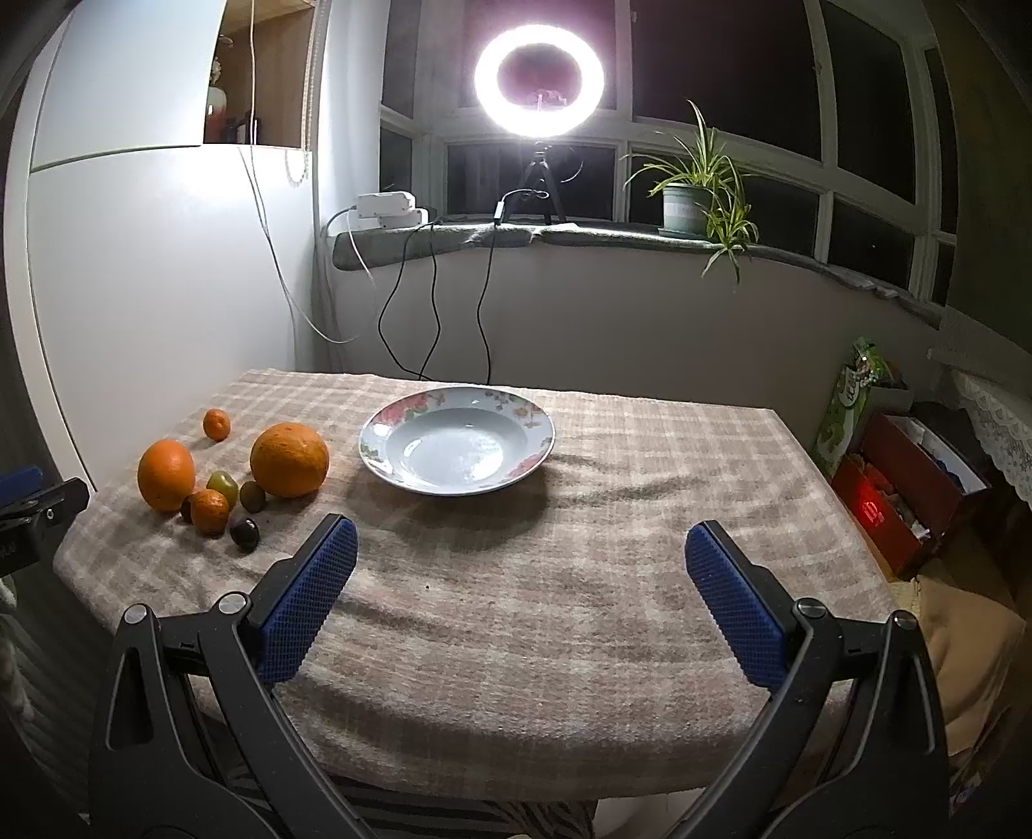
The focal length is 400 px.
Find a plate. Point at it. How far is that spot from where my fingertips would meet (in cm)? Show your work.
Where the fingertips would meet: pixel (521, 517), depth ≈ 12.9 cm
Plate: pixel (442, 441), depth ≈ 38.7 cm
Ahead = object depth − fingertip depth = 38.7 − 12.9 = 25.8 cm
Right of the fingertips ≈ -7.6 cm
Down from the fingertips ≈ -0.3 cm
Total distance = √(ahead² + right² + down²) = √(25.8² + (-7.6)² + (-0.3)²) = 26.9 cm
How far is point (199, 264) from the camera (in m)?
0.429
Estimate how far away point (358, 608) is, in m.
0.214
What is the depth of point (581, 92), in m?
0.639
